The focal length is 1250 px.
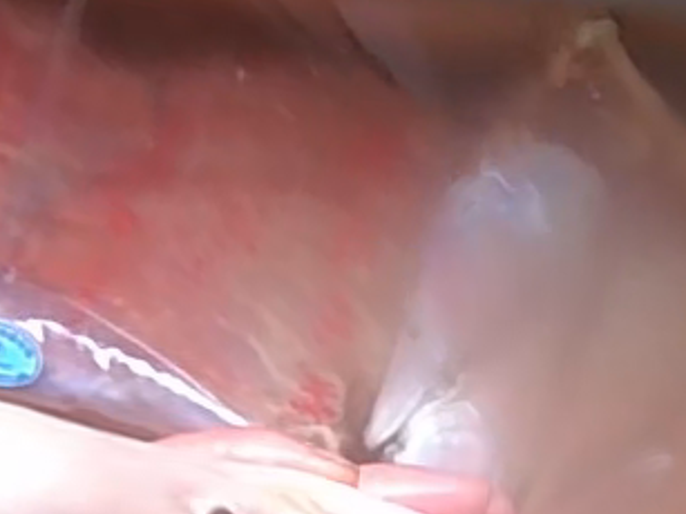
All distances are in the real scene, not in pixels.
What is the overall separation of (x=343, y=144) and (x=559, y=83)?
0.307 feet

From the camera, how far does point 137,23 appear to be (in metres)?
0.53

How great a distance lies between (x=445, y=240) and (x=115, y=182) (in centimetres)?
14.0

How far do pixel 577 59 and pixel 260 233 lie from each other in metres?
0.14

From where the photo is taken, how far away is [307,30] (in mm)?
515

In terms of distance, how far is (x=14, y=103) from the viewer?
530 millimetres

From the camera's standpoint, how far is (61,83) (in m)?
0.53

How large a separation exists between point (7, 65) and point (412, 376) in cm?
20.7

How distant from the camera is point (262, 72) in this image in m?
0.52

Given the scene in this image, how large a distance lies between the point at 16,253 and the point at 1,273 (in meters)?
0.01

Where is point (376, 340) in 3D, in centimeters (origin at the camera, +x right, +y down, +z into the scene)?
(1.4, 3.4, 50.0)

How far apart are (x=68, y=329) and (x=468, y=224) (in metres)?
0.16

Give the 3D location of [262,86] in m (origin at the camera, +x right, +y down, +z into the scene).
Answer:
(-0.032, -0.068, 0.521)

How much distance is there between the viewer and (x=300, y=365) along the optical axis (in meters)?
0.50

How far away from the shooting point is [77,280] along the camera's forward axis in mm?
509

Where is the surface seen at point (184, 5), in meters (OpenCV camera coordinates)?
(-0.062, -0.099, 0.521)

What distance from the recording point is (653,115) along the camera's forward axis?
48.5cm

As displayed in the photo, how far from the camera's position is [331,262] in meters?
0.51
